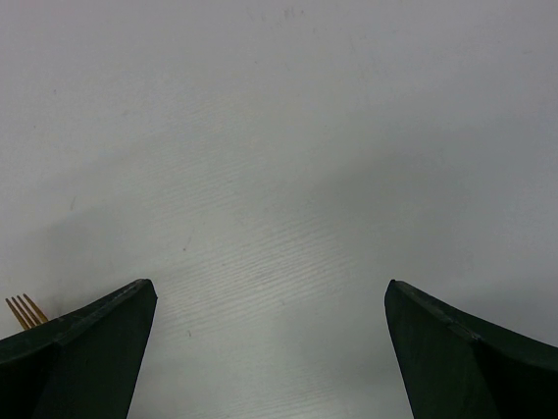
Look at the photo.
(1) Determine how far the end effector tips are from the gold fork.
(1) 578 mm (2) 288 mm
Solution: (2)
